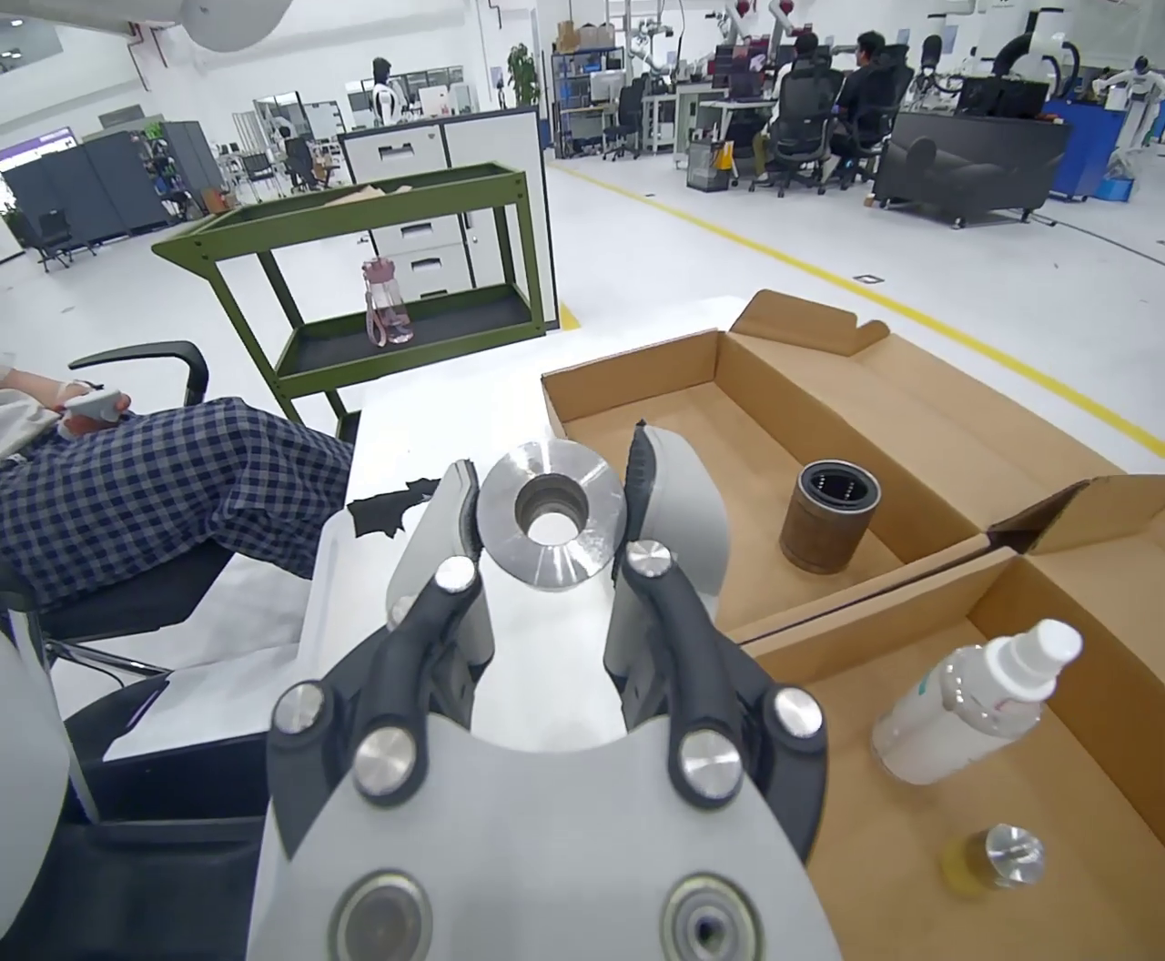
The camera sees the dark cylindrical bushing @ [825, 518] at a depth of 28 cm.
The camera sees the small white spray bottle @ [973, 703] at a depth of 16 cm.
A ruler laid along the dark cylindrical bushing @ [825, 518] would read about 8 cm.
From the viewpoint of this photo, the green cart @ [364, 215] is 80 cm away.
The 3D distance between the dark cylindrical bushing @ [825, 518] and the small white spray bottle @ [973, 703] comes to 14 cm.
